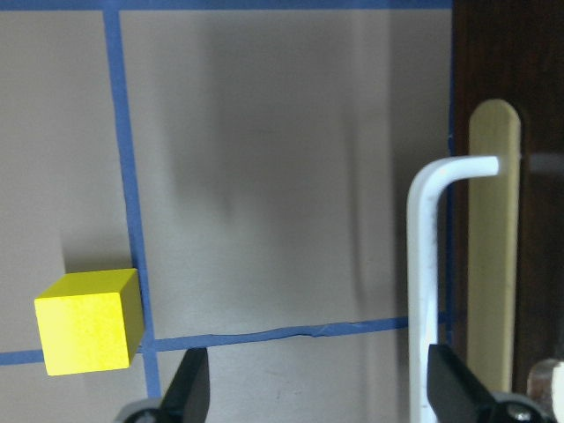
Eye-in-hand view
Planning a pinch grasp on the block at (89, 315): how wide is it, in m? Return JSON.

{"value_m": 0.066}

